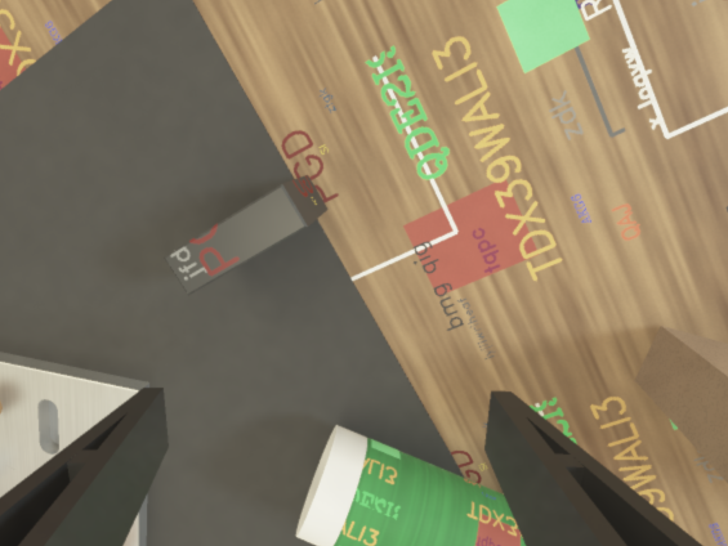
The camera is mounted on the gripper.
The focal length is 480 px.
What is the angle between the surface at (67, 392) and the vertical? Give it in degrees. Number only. 90
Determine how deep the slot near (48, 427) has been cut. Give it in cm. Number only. 0.8
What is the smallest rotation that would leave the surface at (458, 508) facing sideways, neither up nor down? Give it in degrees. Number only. 24
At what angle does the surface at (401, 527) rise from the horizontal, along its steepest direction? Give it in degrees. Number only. 30
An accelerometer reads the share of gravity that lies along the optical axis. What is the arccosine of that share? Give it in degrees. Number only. 17
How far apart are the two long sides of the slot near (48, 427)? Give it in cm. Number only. 1.2
